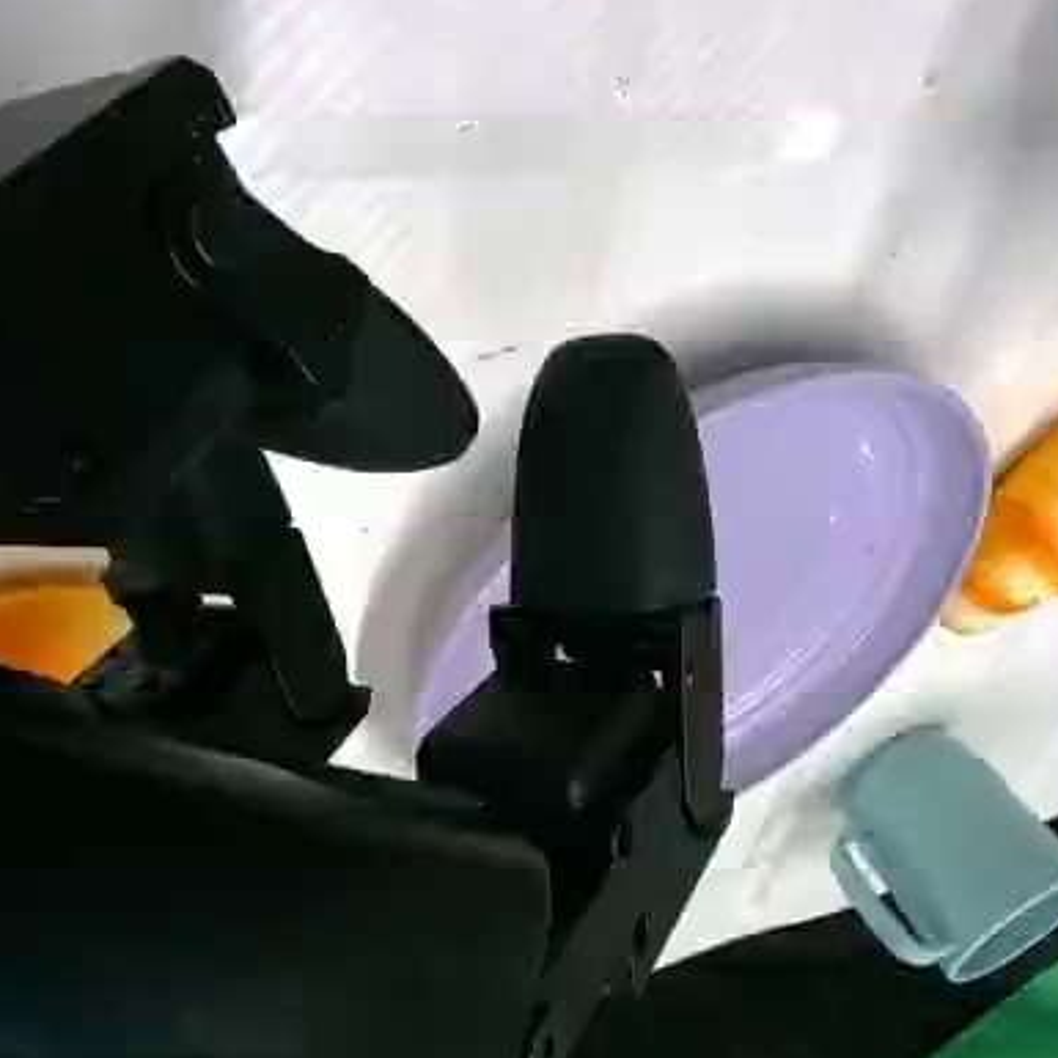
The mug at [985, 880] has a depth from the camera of 44.4 cm.
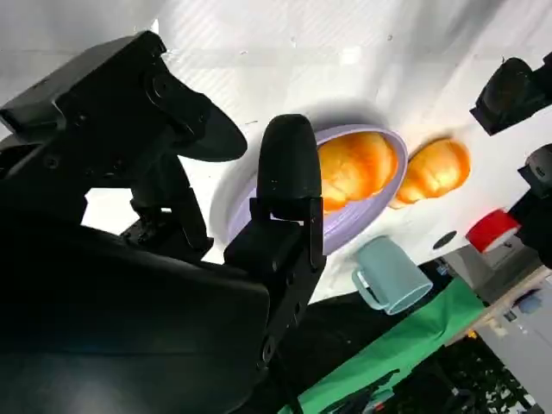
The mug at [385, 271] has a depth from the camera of 47.0 cm.
